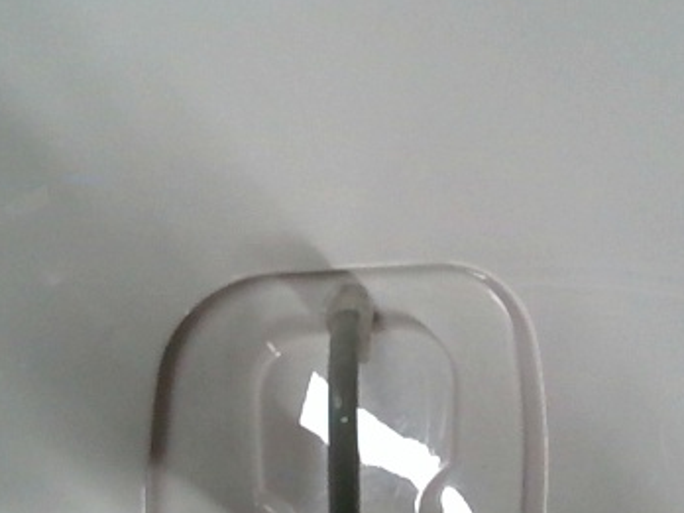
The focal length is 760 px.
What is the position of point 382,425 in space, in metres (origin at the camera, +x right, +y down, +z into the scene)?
(0.010, 0.040, 0.176)

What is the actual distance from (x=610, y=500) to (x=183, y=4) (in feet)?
0.52

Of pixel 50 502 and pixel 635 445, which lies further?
pixel 635 445

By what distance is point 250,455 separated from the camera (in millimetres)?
169

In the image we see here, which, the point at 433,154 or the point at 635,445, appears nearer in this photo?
the point at 433,154

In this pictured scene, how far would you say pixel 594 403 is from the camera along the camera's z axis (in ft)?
0.62

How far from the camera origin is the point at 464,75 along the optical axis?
0.552 ft

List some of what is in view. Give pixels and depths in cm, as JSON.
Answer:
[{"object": "lid", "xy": [14, 238], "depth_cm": 15.2}]

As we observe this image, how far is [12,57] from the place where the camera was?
0.486 feet

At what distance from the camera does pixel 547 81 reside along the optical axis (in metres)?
0.17

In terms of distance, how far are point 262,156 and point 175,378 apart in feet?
0.17

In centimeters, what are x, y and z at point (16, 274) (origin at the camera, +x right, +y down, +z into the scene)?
(-6.3, 0.4, 15.3)

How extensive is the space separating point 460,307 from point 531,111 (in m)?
0.05

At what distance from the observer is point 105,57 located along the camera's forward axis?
152 millimetres

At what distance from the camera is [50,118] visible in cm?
15.2

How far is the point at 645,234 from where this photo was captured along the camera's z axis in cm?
18.6
